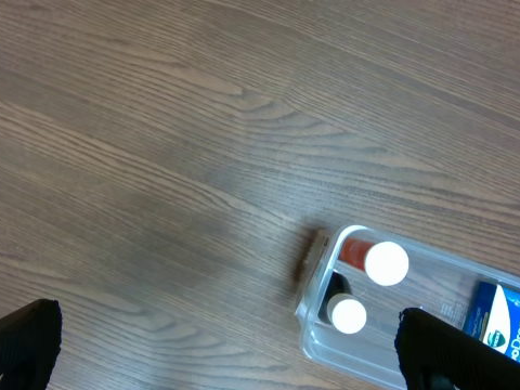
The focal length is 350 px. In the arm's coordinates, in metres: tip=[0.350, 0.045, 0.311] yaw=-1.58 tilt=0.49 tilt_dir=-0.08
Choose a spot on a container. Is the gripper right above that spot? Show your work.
Container: at (439, 283)
Where the gripper would land: (217, 234)
Error right in the picture ≈ 0.267 m
Error up in the picture ≈ -0.058 m
Picture right, in the arm's axes = (cos(yaw), sin(yaw)) = (cos(-1.58), sin(-1.58)) = (-0.009, -1.000)
Picture up, in the arm's axes = (-sin(yaw), cos(yaw)) = (1.000, -0.009)
Move = error right * picture right + error up * picture up = 0.267 * (-0.009, -1.000) + (-0.058) * (1.000, -0.009) = (-0.060, -0.266) m
New position = tip + move = (0.350, 0.045) + (-0.060, -0.266) = (0.290, -0.221) m
Distance to move = sqrt((-0.060)^2 + (-0.266)^2) = 0.273 m
Lined up (within 0.02 m)? 0.273 >= 0.02, so no
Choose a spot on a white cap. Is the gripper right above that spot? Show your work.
White cap: at (386, 261)
Where the gripper would land: (217, 234)
Error right in the picture ≈ 0.132 m
Error up in the picture ≈ -0.011 m
Picture right, in the arm's axes = (cos(yaw), sin(yaw)) = (cos(-1.58), sin(-1.58)) = (-0.009, -1.000)
Picture up, in the arm's axes = (-sin(yaw), cos(yaw)) = (1.000, -0.009)
Move = error right * picture right + error up * picture up = 0.132 * (-0.009, -1.000) + (-0.011) * (1.000, -0.009) = (-0.012, -0.132) m
New position = tip + move = (0.350, 0.045) + (-0.012, -0.132) = (0.338, -0.087) m
Distance to move = sqrt((-0.012)^2 + (-0.132)^2) = 0.133 m
Lined up (within 0.02 m)? 0.133 >= 0.02, so no
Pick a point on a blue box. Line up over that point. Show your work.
Blue box: at (514, 321)
Where the gripper would land: (217, 234)
Error right in the picture ≈ 0.319 m
Error up in the picture ≈ -0.089 m
Picture right, in the arm's axes = (cos(yaw), sin(yaw)) = (cos(-1.58), sin(-1.58)) = (-0.009, -1.000)
Picture up, in the arm's axes = (-sin(yaw), cos(yaw)) = (1.000, -0.009)
Move = error right * picture right + error up * picture up = 0.319 * (-0.009, -1.000) + (-0.089) * (1.000, -0.009) = (-0.092, -0.318) m
New position = tip + move = (0.350, 0.045) + (-0.092, -0.318) = (0.258, -0.273) m
Distance to move = sqrt((-0.092)^2 + (-0.318)^2) = 0.331 m
Already lined up (within 0.02 m)? 0.331 >= 0.02, so no
